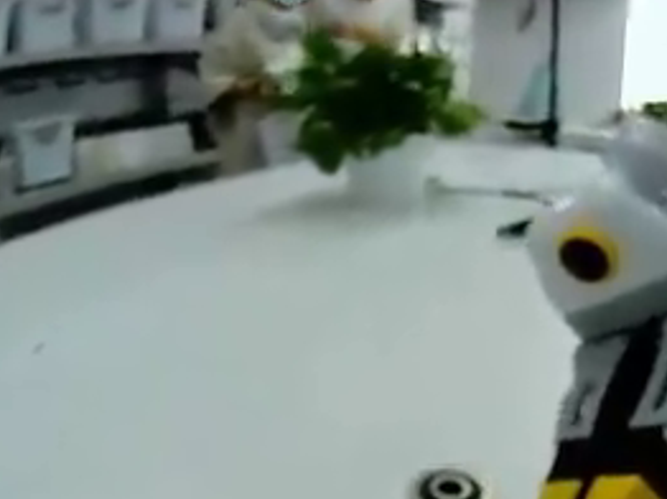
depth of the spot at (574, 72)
455 cm
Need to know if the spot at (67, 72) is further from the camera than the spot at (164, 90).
no
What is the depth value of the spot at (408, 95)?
85 cm
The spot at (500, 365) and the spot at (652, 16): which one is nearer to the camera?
the spot at (500, 365)
